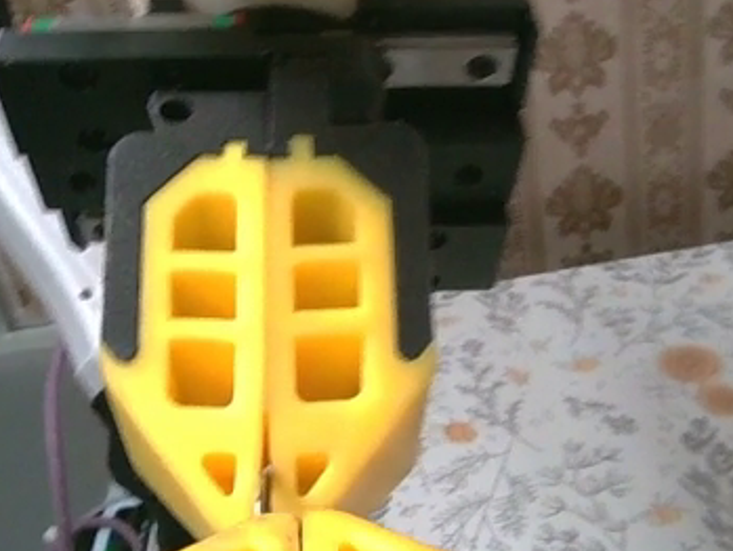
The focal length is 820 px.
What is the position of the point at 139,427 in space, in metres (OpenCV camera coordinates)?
(-0.033, 0.022, 0.119)

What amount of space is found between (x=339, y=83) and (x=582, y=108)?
2.002 feet

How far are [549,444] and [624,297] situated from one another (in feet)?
0.566

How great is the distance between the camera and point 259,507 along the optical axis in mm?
117

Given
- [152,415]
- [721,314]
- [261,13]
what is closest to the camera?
[152,415]

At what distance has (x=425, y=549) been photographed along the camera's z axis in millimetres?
82

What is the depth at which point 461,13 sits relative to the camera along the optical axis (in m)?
0.160

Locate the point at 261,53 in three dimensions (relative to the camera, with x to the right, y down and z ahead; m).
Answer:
(-0.019, -0.040, 0.146)

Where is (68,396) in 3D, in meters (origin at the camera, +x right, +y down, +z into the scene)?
(-0.247, 0.100, 0.663)

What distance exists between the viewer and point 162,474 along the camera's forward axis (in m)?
0.121

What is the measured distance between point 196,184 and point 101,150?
36 millimetres

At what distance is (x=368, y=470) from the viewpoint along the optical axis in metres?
0.122

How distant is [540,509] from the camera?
0.487 m

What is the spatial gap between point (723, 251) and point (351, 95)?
615mm

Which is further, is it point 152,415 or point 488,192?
point 488,192

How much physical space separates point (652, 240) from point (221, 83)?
69.4 centimetres

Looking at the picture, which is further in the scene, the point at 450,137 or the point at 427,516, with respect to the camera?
the point at 427,516

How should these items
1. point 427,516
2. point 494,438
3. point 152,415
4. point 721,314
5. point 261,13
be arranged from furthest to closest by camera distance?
point 721,314 → point 494,438 → point 427,516 → point 261,13 → point 152,415

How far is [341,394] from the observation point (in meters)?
0.132

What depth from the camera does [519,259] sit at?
2.566 feet

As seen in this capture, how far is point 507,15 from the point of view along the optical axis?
16.0 centimetres

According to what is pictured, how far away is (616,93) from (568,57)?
0.178 ft

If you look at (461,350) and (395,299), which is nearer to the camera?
(395,299)
